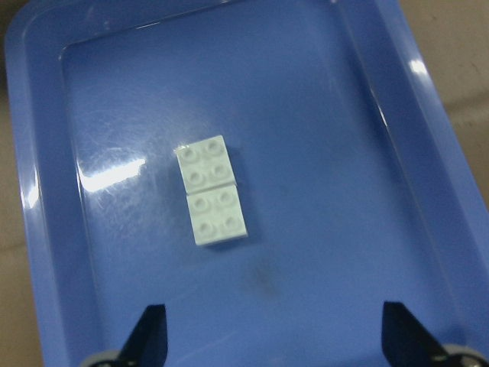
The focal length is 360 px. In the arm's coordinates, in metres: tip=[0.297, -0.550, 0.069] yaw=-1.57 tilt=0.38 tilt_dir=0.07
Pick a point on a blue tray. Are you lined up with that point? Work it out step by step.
Blue tray: pixel (364, 209)
Going straight down, the gripper lands at: (268, 302)
Offset right in the image ≈ 0.065 m
Offset up in the image ≈ 0.057 m
Image right, in the arm's axes = (cos(yaw), sin(yaw)) = (cos(-1.57), sin(-1.57)) = (0.001, -1.000)
Image up, in the arm's axes = (-sin(yaw), cos(yaw)) = (1.000, 0.001)
Move = offset right * image right + offset up * image up = 0.065 * (0.001, -1.000) + 0.057 * (1.000, 0.001) = (0.057, -0.065) m
New position = tip + move = (0.297, -0.550) + (0.057, -0.065) = (0.354, -0.615) m
Distance to move = sqrt(0.057^2 + (-0.065)^2) = 0.086 m
Lined up (within 0.02 m)? 0.086 >= 0.02, so no
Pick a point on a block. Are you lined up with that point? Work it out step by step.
Block: pixel (216, 215)
Going straight down, the gripper lands at: (268, 302)
Offset right in the image ≈ -0.031 m
Offset up in the image ≈ 0.052 m
Image right, in the arm's axes = (cos(yaw), sin(yaw)) = (cos(-1.57), sin(-1.57)) = (0.001, -1.000)
Image up, in the arm's axes = (-sin(yaw), cos(yaw)) = (1.000, 0.001)
Move = offset right * image right + offset up * image up = -0.031 * (0.001, -1.000) + 0.052 * (1.000, 0.001) = (0.052, 0.031) m
New position = tip + move = (0.297, -0.550) + (0.052, 0.031) = (0.349, -0.519) m
Distance to move = sqrt(0.052^2 + 0.031^2) = 0.061 m
Lined up (within 0.02 m)? 0.061 >= 0.02, so no
